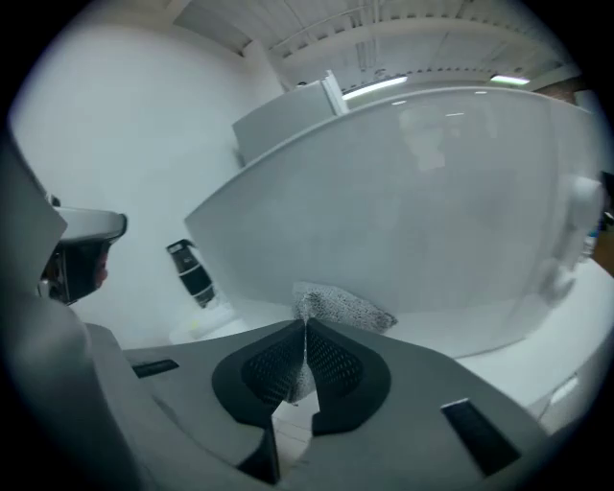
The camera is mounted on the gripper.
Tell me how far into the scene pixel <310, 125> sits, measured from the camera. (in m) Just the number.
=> 0.612
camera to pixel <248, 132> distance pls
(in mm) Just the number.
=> 678
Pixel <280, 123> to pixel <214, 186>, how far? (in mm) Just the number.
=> 510
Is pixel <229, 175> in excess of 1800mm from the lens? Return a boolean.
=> False
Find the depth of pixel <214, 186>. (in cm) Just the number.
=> 72.2
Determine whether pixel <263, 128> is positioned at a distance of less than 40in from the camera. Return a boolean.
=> True
